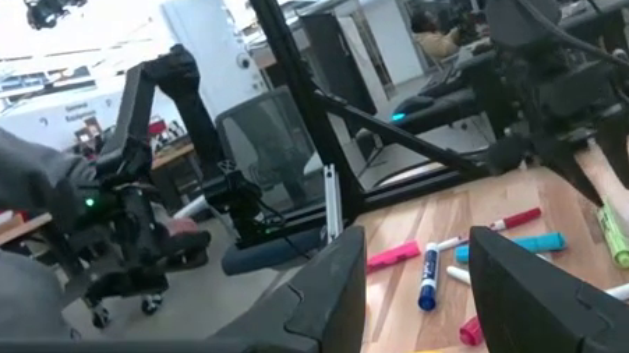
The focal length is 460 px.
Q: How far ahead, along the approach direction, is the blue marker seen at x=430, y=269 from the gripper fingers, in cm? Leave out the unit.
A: 33.7
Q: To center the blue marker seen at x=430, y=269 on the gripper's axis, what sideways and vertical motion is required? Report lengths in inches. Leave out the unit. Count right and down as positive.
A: [+2.0, +9.2]
